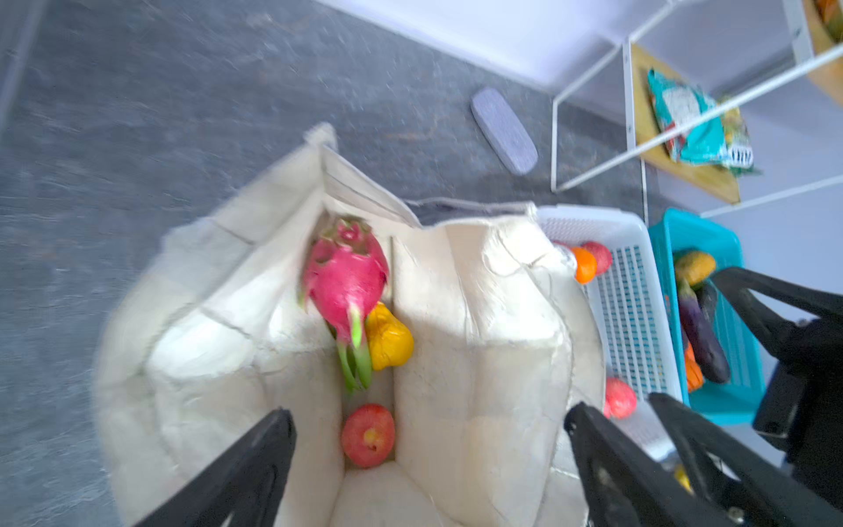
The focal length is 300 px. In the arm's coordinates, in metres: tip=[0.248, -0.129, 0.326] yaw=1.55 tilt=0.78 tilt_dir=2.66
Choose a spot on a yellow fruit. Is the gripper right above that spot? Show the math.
Yellow fruit: at (387, 337)
Spot straight below the gripper: (325, 356)
Gap right in the picture: about 0.068 m
Gap up in the picture: about 0.019 m
Picture right, in the arm's axes = (cos(yaw), sin(yaw)) = (cos(1.55), sin(1.55)) = (0.021, 1.000)
Picture up, in the arm's axes = (-sin(yaw), cos(yaw)) = (-1.000, 0.021)
Move = gap right * picture right + gap up * picture up = 0.068 * (0.021, 1.000) + 0.019 * (-1.000, 0.021) = (-0.018, 0.068) m
New position = tip + move = (0.248, -0.129) + (-0.018, 0.068) = (0.230, -0.061) m
Distance to move = sqrt((-0.018)^2 + 0.068^2) = 0.070 m
Lined up (within 0.02 m)? 0.070 >= 0.02, so no
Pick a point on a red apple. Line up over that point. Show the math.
Red apple: at (368, 435)
Spot straight below the gripper: (325, 356)
Gap right in the picture: about 0.051 m
Gap up in the picture: about -0.081 m
Picture right, in the arm's axes = (cos(yaw), sin(yaw)) = (cos(1.55), sin(1.55)) = (0.021, 1.000)
Picture up, in the arm's axes = (-sin(yaw), cos(yaw)) = (-1.000, 0.021)
Move = gap right * picture right + gap up * picture up = 0.051 * (0.021, 1.000) + (-0.081) * (-1.000, 0.021) = (0.082, 0.049) m
New position = tip + move = (0.248, -0.129) + (0.082, 0.049) = (0.330, -0.080) m
Distance to move = sqrt(0.082^2 + 0.049^2) = 0.096 m
Lined up before the move (within 0.02 m)? 0.096 >= 0.02, so no
